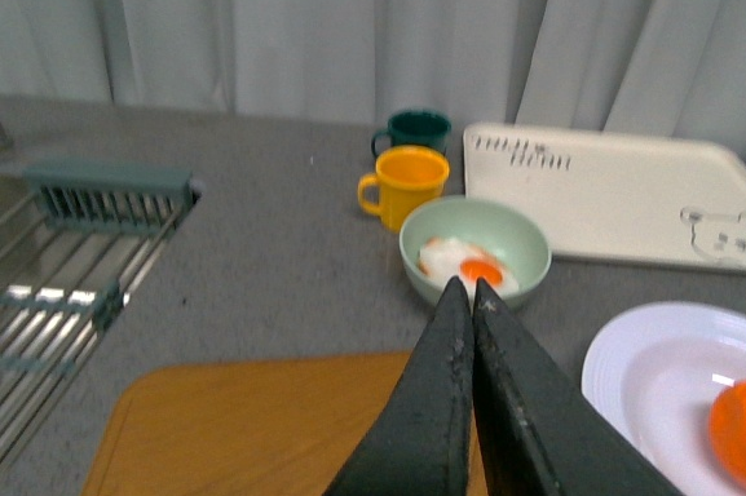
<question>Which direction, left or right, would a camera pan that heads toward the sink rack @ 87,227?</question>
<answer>left</answer>
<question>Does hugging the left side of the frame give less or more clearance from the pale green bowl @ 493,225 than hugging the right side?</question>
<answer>more</answer>
